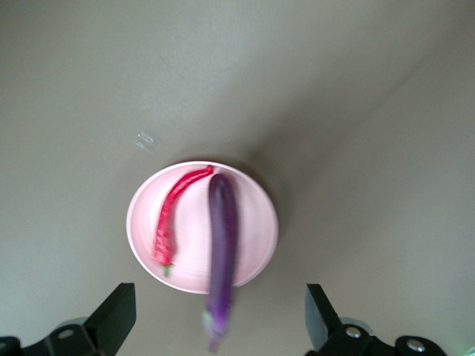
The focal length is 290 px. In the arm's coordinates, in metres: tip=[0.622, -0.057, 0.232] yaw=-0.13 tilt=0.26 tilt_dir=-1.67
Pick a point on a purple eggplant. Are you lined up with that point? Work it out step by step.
Purple eggplant: pixel (223, 209)
Where the gripper would land: (229, 172)
Offset right in the image ≈ -0.009 m
Offset up in the image ≈ -0.042 m
Image right, in the arm's axes = (cos(yaw), sin(yaw)) = (cos(-0.13), sin(-0.13)) = (0.992, -0.130)
Image up, in the arm's axes = (-sin(yaw), cos(yaw)) = (0.130, 0.992)
Move = offset right × image right + offset up × image up = -0.009 × (0.992, -0.130) + (-0.042) × (0.130, 0.992) = (-0.014, -0.040) m
Target = tip + move = (0.622, -0.057) + (-0.014, -0.040) = (0.608, -0.097) m
Distance to move = √((-0.014)² + (-0.040)²) = 0.042 m
Lined up (within 0.02 m)? 0.042 ≥ 0.02, so no
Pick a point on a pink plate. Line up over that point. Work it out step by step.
Pink plate: pixel (257, 216)
Where the gripper would land: (229, 172)
Offset right in the image ≈ 0.036 m
Offset up in the image ≈ -0.066 m
Image right, in the arm's axes = (cos(yaw), sin(yaw)) = (cos(-0.13), sin(-0.13)) = (0.992, -0.130)
Image up, in the arm's axes = (-sin(yaw), cos(yaw)) = (0.130, 0.992)
Move = offset right × image right + offset up × image up = 0.036 × (0.992, -0.130) + (-0.066) × (0.130, 0.992) = (0.027, -0.070) m
Target = tip + move = (0.622, -0.057) + (0.027, -0.070) = (0.649, -0.127) m
Distance to move = √(0.027² + (-0.070)²) = 0.075 m
Lined up before the move (within 0.02 m)? 0.075 ≥ 0.02, so no
